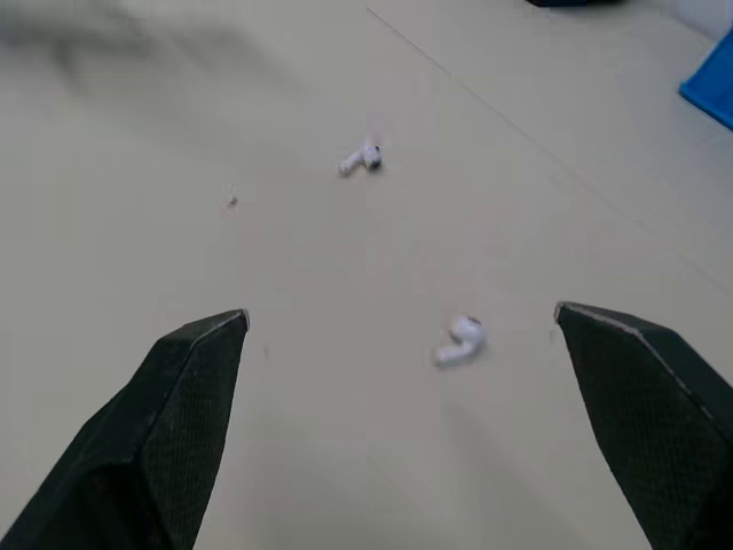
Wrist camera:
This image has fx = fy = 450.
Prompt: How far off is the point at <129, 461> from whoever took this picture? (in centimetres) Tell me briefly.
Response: Approximately 5.5 centimetres.

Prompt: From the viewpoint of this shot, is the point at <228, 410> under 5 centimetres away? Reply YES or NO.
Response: NO

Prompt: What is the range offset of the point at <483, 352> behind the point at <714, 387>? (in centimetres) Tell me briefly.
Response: About 14.4 centimetres.

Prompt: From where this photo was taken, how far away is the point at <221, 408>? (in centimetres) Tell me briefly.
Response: Its depth is about 8.4 centimetres.

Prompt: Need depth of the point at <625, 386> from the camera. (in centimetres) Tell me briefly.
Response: It's about 7.5 centimetres away.

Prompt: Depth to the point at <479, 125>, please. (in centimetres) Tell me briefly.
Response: I'd say 32.5 centimetres.

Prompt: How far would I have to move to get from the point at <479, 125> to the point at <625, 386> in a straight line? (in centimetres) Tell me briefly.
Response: My estimate is 28.3 centimetres.

